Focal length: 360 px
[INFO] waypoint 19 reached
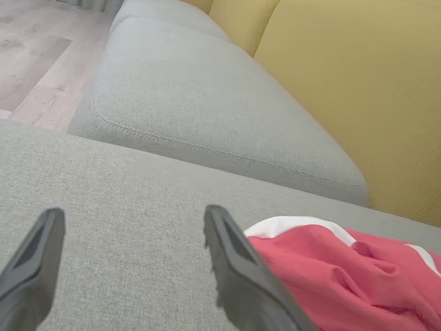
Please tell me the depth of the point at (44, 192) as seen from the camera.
27.9 cm

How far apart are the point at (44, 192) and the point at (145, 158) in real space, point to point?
15.5 cm

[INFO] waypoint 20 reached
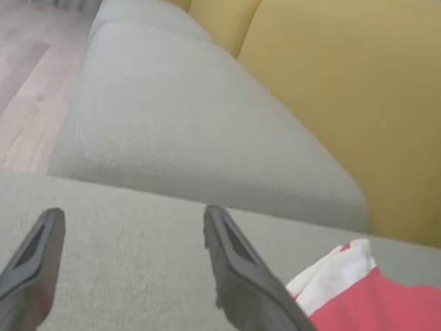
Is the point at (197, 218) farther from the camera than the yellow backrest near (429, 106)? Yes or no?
no

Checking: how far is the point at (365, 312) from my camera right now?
30.6 cm

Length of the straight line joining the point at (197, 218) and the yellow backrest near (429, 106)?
52.0 cm

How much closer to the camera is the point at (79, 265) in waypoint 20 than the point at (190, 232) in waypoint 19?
4.2 cm

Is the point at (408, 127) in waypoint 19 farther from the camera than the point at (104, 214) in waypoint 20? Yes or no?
yes

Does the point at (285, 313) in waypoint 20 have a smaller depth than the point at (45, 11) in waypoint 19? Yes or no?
yes

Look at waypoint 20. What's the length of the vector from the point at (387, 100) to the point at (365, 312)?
58.3 cm

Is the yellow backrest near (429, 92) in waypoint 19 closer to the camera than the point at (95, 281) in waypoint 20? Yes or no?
no

